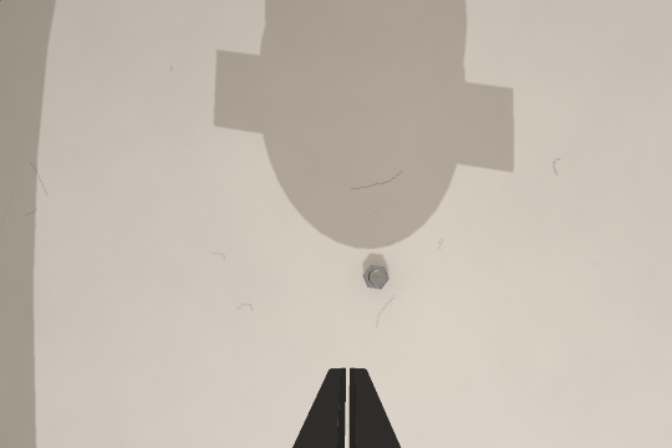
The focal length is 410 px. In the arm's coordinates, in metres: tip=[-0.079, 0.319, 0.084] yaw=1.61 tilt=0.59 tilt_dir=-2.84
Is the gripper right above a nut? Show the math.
Nut: at (367, 276)
Spot straight below the gripper: (373, 341)
Offset right in the picture ≈ -0.002 m
Offset up in the picture ≈ 0.027 m
Picture right, in the arm's axes = (cos(yaw), sin(yaw)) = (cos(1.61), sin(1.61)) = (-0.039, 0.999)
Picture up, in the arm's axes = (-sin(yaw), cos(yaw)) = (-0.999, -0.039)
Move = offset right × picture right + offset up × picture up = -0.002 × (-0.039, 0.999) + 0.027 × (-0.999, -0.039) = (-0.027, -0.003) m
Goal = tip + move = (-0.079, 0.319) + (-0.027, -0.003) = (-0.106, 0.316) m
Length of the move = √((-0.027)² + (-0.003)²) = 0.027 m
Lined up (within 0.02 m)? 0.027 ≥ 0.02, so no
